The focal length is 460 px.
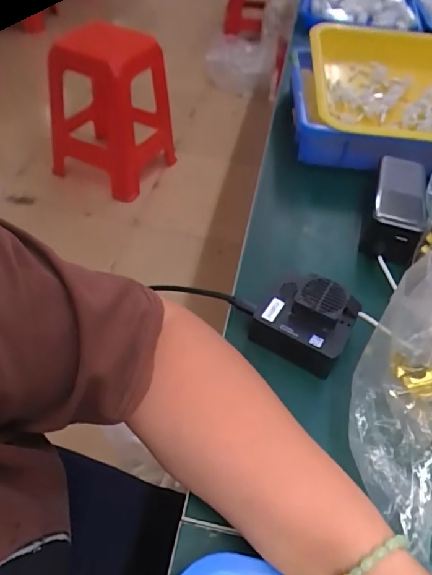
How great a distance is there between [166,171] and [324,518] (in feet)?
5.599

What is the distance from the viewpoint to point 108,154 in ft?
5.465

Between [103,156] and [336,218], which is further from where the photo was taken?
[103,156]

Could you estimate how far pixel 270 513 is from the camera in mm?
253

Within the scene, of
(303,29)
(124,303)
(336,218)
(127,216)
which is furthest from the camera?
(127,216)

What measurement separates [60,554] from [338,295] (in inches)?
11.08

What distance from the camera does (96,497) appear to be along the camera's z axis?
1.809ft

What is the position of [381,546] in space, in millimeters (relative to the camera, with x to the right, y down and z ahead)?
(81, 128, 225)

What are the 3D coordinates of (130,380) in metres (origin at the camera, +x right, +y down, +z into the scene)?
(-0.058, 0.063, 0.308)

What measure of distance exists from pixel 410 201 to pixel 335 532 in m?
0.364

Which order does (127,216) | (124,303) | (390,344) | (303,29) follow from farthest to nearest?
(127,216) → (303,29) → (390,344) → (124,303)

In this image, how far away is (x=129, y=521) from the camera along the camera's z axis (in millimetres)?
549

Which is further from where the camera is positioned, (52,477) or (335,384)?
(335,384)

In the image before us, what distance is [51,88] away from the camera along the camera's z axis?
157.2cm

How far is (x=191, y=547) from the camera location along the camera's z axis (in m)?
0.300

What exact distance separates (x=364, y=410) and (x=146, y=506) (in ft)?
1.140

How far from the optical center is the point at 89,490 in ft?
1.811

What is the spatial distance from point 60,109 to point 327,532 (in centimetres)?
167.9

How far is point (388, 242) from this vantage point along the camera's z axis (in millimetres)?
474

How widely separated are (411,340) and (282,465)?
0.584ft

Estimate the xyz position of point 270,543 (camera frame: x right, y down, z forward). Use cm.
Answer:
(3.1, 14.4, 25.7)

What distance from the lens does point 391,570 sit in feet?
0.717

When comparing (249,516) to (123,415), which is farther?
(123,415)
